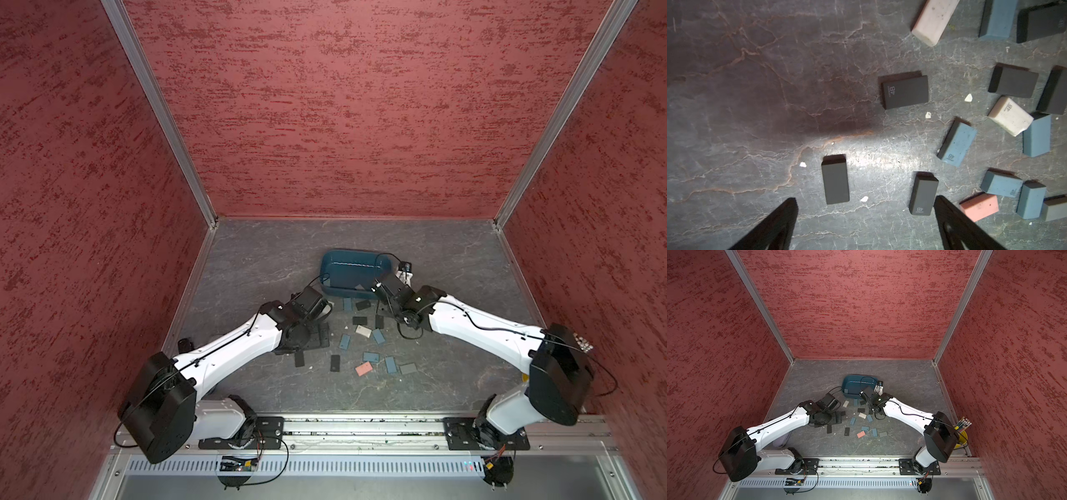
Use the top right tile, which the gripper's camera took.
Query: In the approach direction, what's the distance between the fingertips and the black eraser at (904, 92)? Roughly is fine.
Result: 7 centimeters
Query: Which way in the onboard image, up or down, gets the tool pointing at the black eraser at (904, 92)?
Result: Up
Query: how far forward along the tool axis is the white eraser at (1010, 116) relative to the finger tips
Roughly is fine.
Result: 8 centimeters
Query: to get to the blue eraser at (957, 143), which way does the gripper go and how far on each axis
Roughly is fine.
Result: 10 centimeters right / 0 centimeters up / 7 centimeters forward
Query: Is the white eraser at (1010, 116) left or right of the robot hand?
Result: Right
Query: Identify whether the black eraser at (904, 92) is left or right of the gripper in the image.
Result: Right
